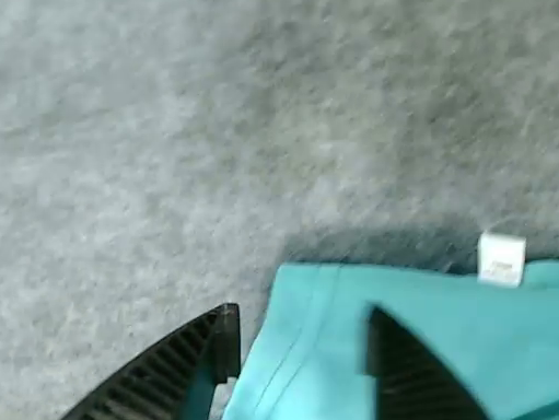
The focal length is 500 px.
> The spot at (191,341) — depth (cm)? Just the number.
11.1
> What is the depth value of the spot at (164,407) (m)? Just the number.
0.089
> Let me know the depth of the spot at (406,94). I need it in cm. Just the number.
13.7
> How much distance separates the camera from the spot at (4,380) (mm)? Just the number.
170
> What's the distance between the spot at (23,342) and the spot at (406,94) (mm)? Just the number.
144
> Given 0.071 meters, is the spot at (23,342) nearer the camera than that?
no
